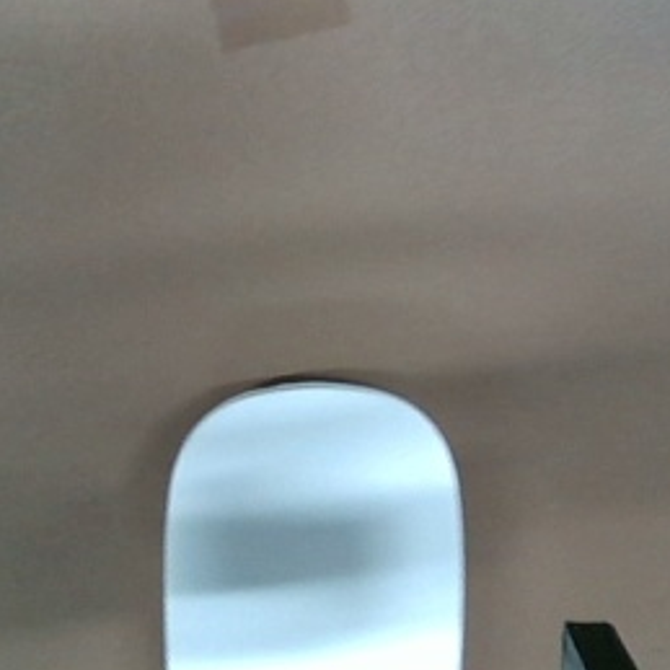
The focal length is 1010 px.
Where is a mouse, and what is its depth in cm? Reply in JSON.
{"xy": [316, 503], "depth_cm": 19.8}
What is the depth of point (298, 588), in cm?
19.9
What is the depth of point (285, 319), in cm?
20.0
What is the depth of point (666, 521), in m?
0.218
